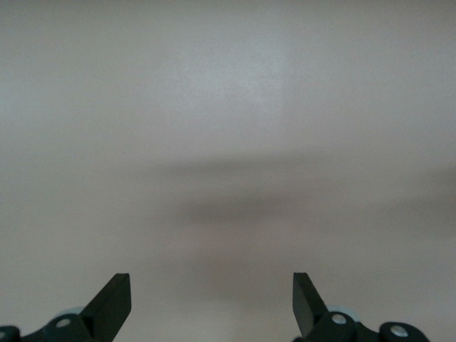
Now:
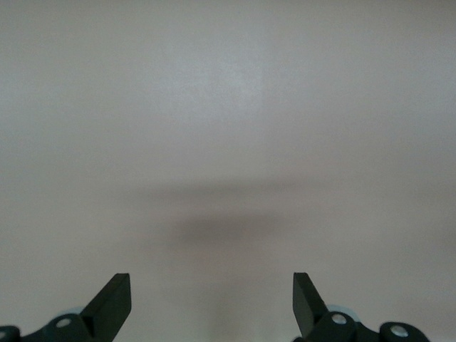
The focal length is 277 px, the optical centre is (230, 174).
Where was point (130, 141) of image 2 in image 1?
[147, 163]
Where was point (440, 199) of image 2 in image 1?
out of view
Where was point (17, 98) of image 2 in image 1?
[34, 122]
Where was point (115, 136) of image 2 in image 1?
[132, 158]
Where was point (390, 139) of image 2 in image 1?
[420, 156]
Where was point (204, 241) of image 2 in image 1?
[224, 262]
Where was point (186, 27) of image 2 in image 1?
[202, 44]
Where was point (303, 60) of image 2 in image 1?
[326, 75]
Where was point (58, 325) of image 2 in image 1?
on the gripper
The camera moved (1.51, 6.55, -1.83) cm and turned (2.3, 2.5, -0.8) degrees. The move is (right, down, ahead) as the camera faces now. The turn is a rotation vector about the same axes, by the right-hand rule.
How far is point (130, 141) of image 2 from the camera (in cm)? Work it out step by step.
Match in image 1: (147, 163)
Lens distortion: small
Corrected for the turn = (147, 163) rotated by (-2.3, -2.5, 0.8) degrees = (134, 173)
Disparity in y = 173 - 141 = 32 px
Pixels from centre = 173 - 174 = -1 px
Depth = (focal length × move down - pixels from centre × move ahead) / disparity = (277 × 6.55 - (-1) × (-1.83)) / 32 = (1814.35 - 1.83) / 32 = 1812.52 / 32 = 56.6 cm
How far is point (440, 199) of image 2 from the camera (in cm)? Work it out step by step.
Match in image 1: out of view, so can't triangulate
Depth by eye ≈ 59.1 cm
